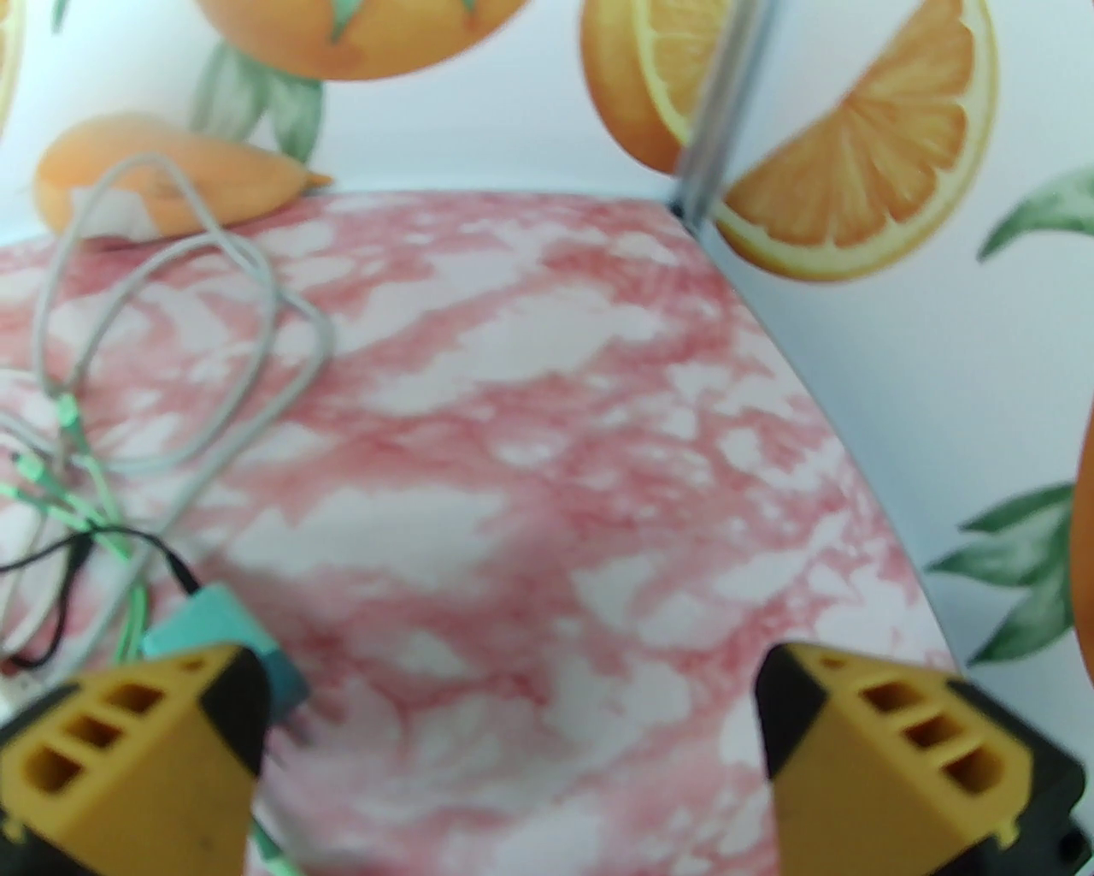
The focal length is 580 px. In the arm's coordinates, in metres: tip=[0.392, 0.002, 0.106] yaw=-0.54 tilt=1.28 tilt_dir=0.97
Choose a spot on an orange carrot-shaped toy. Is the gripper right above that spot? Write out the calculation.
Orange carrot-shaped toy: pixel (167, 187)
Going straight down, the gripper lands at: (469, 778)
Error right in the picture ≈ -0.204 m
Error up in the picture ≈ 0.258 m
Picture right, in the arm's axes = (cos(yaw), sin(yaw)) = (cos(-0.54), sin(-0.54)) = (0.858, -0.514)
Picture up, in the arm's axes = (-sin(yaw), cos(yaw)) = (0.514, 0.858)
Move = error right × picture right + error up × picture up = -0.204 × (0.858, -0.514) + 0.258 × (0.514, 0.858) = (-0.042, 0.326) m
Target = tip + move = (0.392, 0.002) + (-0.042, 0.326) = (0.350, 0.328) m
Distance to move = √((-0.042)² + 0.326²) = 0.329 m
Lined up (within 0.02 m)? 0.329 ≥ 0.02, so no
